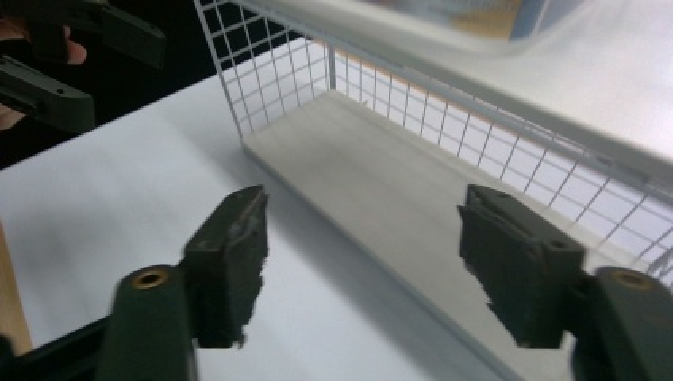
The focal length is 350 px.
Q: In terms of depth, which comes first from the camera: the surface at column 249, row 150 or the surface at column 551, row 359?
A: the surface at column 551, row 359
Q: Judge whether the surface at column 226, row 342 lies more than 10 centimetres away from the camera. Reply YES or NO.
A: NO
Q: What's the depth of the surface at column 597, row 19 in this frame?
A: about 17.1 centimetres
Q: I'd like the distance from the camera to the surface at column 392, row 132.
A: about 40.8 centimetres
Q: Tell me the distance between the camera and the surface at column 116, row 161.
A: about 43.1 centimetres
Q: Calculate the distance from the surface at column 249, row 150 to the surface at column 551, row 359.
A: about 34.6 centimetres
